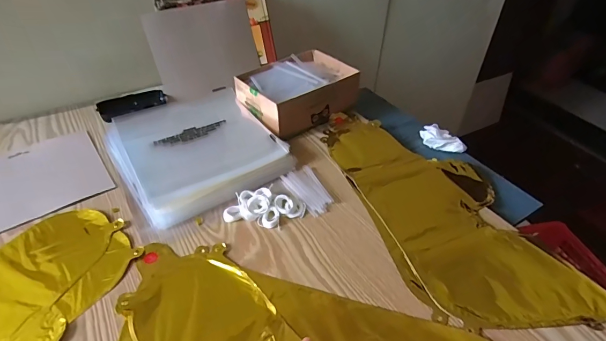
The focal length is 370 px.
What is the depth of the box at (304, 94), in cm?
63.8
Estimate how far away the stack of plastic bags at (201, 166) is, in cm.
55.9
